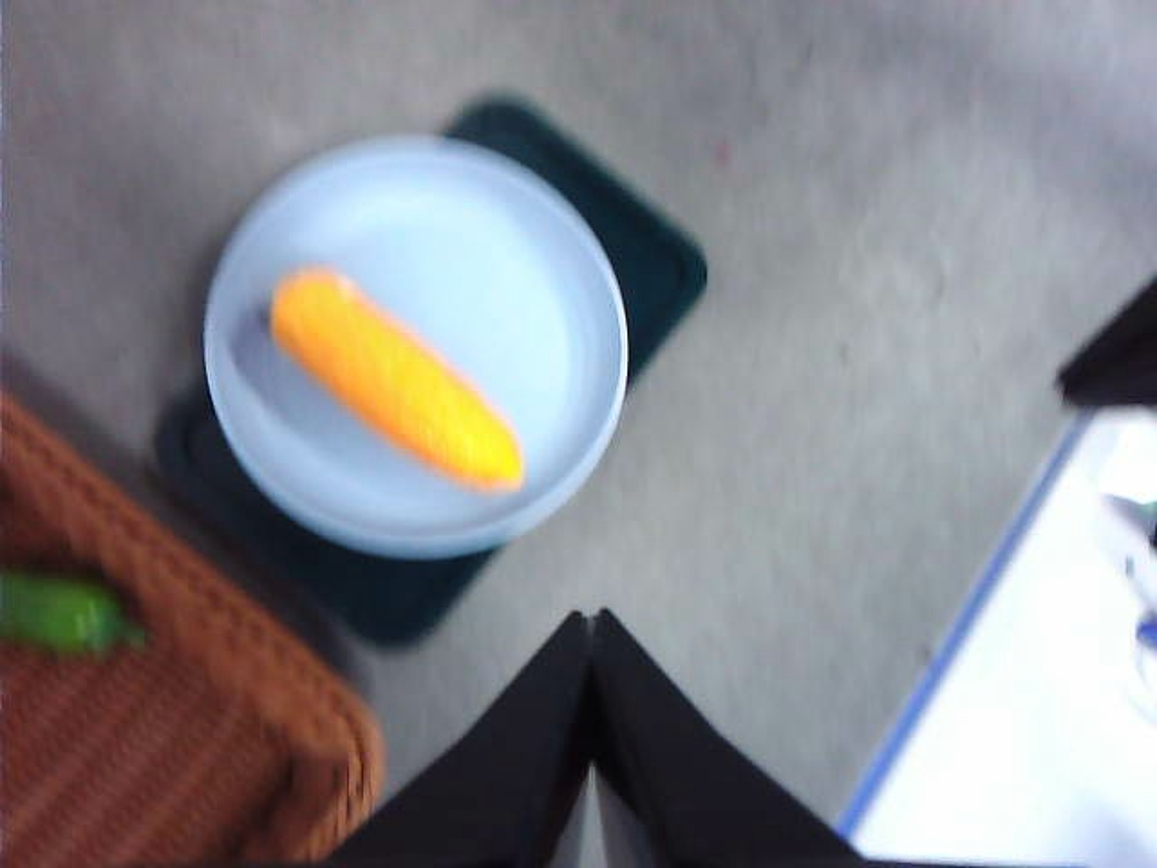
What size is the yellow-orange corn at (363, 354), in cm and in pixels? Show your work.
True size ≈ 14.9 cm
Edge pixels: (280, 283), (516, 486)
Size in pixels = √((516 − 280)² + (486 − 283)²) = 311 px
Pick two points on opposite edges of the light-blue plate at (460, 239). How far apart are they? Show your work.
True size ≈ 20.7 cm
Edge pixels: (205, 348), (626, 348)
Size in pixels = 626 − 205 = 421 px
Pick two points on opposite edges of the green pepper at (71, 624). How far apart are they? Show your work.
True size ≈ 3.1 cm
Edge pixels: (69, 653), (75, 578)
Size in pixels = √((75 − 69)² + (653 − 578)²) = 75 px
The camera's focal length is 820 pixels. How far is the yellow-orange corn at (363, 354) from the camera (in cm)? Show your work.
Distance from the camera = focal length × true size / size in pixels = 820 × 14.9 / 311 = 39.3 cm
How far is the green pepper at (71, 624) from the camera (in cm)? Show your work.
Distance from the camera = focal length × true size / size in pixels = 820 × 3.1 / 75 = 33.9 cm
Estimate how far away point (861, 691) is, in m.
0.424
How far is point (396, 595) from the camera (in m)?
0.399
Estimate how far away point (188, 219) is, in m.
0.436
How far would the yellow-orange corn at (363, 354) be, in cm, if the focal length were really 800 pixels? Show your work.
Distance from the camera = focal length × true size / size in pixels = 800 × 14.9 / 311 = 38.3 cm
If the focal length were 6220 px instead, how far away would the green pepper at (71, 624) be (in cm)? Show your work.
Distance from the camera = focal length × true size / size in pixels = 6220 × 3.1 / 75 = 257.1 cm
